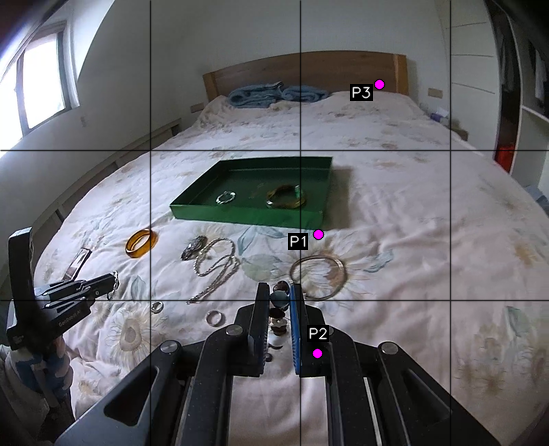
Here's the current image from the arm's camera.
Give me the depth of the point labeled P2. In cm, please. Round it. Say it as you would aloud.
seven centimetres

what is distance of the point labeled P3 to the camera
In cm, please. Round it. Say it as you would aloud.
one hundred thirty-one centimetres

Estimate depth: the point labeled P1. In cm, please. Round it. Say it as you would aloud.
thirty-one centimetres

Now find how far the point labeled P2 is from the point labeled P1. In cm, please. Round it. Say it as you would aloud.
twenty-five centimetres

